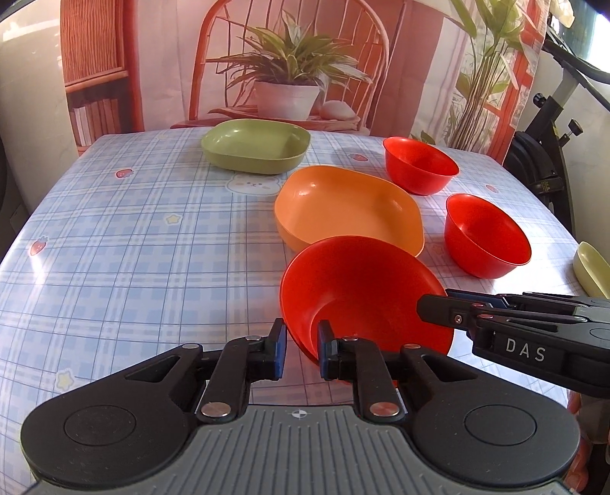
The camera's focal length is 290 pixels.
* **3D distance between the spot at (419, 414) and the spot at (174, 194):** 12.9in
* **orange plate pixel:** (343, 207)
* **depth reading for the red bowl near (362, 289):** 8.3in
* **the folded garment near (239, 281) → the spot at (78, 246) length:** not visible
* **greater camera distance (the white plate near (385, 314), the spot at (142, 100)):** no white plate visible
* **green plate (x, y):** (255, 146)
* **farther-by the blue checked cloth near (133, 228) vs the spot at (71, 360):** 4.3in
